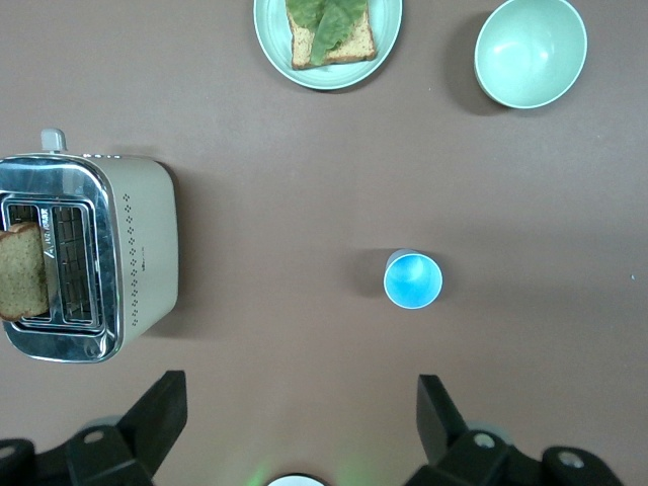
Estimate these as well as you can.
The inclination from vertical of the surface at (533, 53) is 76 degrees.
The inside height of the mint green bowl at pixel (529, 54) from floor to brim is 4cm.
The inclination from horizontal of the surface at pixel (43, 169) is 8 degrees.
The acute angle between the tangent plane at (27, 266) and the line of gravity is 18 degrees.
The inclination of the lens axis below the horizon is 78 degrees.
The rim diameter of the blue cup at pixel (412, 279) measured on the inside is 7cm.
